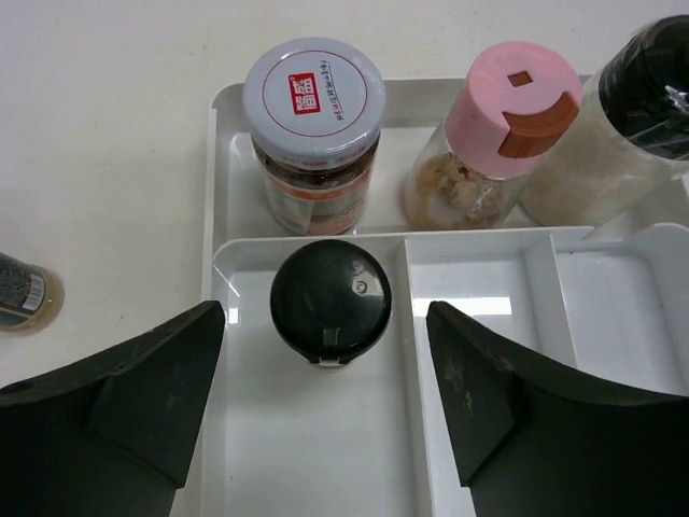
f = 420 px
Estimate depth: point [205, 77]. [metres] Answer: 0.297 metres
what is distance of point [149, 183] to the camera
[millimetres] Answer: 270 millimetres
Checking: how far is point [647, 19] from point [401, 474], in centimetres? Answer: 38.1 centimetres
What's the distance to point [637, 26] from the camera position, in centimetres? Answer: 32.2 centimetres
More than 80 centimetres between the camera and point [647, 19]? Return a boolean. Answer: false
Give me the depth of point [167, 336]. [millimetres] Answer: 108 millimetres
